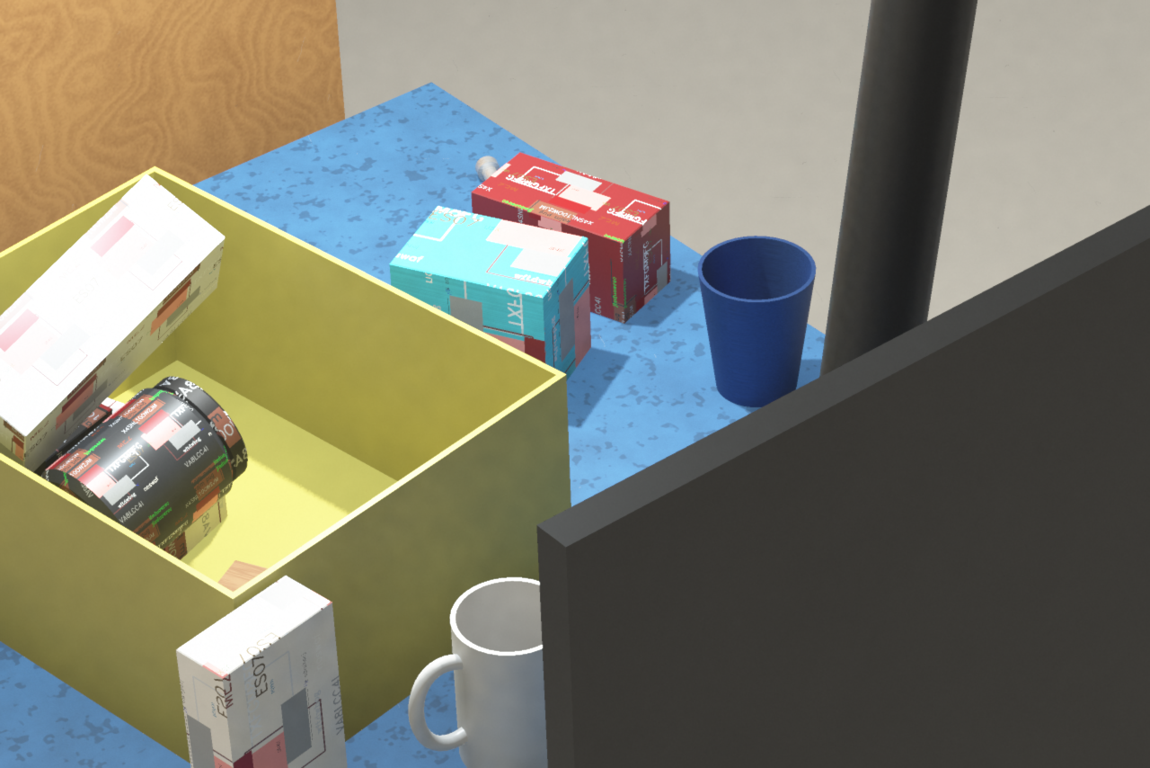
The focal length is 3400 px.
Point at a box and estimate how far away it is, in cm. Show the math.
Location: (594, 215)
Edge pixels: (512, 158), (664, 285)
Size in the image = sqrt((664 - 512)^2 + (285 - 158)^2) = 198 px
Actual size: about 15.4 cm
Distance from the camera = focal length * actual size / size in the image = 3400 * 15.4 / 198 = 264.4 cm
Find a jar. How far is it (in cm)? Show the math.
Location: (155, 461)
Edge pixels: (109, 416), (198, 518)
Size in the image = sqrt((198 - 109)^2 + (518 - 416)^2) = 135 px
Actual size: about 8.8 cm
Distance from the camera = focal length * actual size / size in the image = 3400 * 8.8 / 135 = 221.6 cm
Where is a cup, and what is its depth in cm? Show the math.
Location: (756, 316)
Edge pixels: (707, 329), (809, 312)
Size in the image = sqrt((809 - 707)^2 + (329 - 312)^2) = 103 px
Actual size: about 7.4 cm
Distance from the camera = focal length * actual size / size in the image = 3400 * 7.4 / 103 = 244.3 cm
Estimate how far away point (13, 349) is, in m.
2.21
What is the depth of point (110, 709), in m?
2.23
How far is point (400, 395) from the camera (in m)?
2.36
